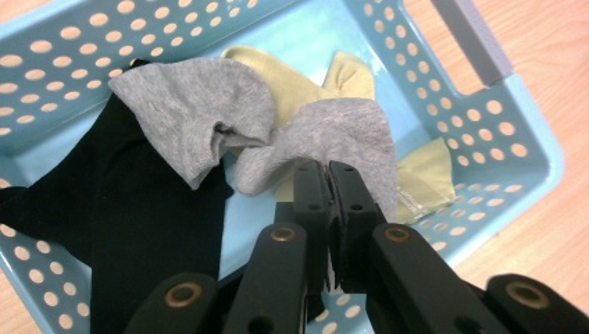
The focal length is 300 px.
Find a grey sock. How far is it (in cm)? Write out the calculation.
Location: (199, 100)
Endpoints: (148, 140), (249, 68)
Size in the image = √((249 − 148)² + (140 − 68)²) = 124 px
Physical size ≈ 7.9 cm
Distance from the camera = focal length × physical size / size in the image = 300 × 7.9 / 124 = 19.1 cm
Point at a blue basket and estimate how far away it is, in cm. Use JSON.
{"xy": [70, 45], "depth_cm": 15.8}
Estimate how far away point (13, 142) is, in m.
0.198
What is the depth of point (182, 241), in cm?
20.4
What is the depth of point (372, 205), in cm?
8.2
